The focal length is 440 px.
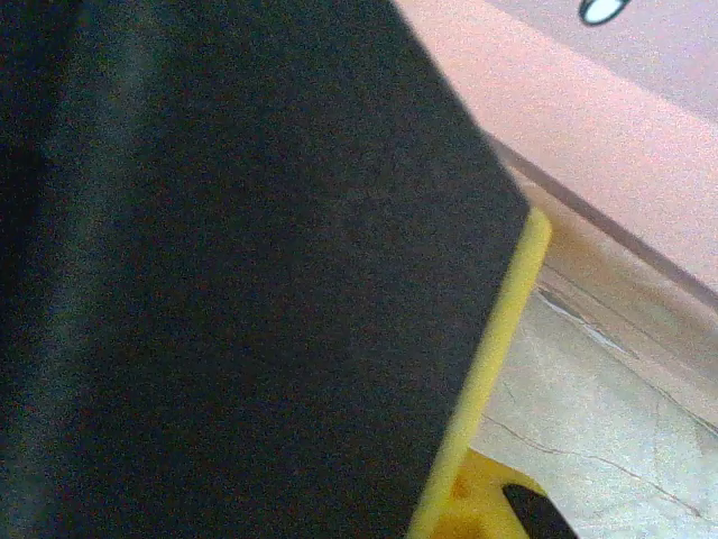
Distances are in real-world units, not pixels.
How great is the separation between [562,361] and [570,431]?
19mm

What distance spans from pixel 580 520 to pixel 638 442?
26 millimetres

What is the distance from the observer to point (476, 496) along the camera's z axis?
61mm

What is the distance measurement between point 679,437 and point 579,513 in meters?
0.033

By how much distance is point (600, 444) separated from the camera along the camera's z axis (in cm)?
11.9

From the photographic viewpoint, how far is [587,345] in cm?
12.2

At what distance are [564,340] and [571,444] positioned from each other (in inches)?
1.11

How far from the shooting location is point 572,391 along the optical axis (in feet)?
0.399

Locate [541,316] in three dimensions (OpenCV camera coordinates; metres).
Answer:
(0.053, 0.013, 0.125)

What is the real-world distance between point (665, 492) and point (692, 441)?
0.015m

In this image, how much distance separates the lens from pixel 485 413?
5.01 inches

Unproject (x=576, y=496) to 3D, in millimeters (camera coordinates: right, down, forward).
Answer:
(61, 62, 119)

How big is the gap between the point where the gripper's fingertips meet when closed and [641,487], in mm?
81

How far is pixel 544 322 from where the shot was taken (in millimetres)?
125

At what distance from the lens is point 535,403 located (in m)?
0.124

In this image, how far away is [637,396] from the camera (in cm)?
11.8

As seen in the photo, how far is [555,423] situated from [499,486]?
0.229ft

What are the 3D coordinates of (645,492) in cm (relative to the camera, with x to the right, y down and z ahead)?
(7.7, 5.8, 11.5)

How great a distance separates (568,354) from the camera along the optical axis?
0.123 m
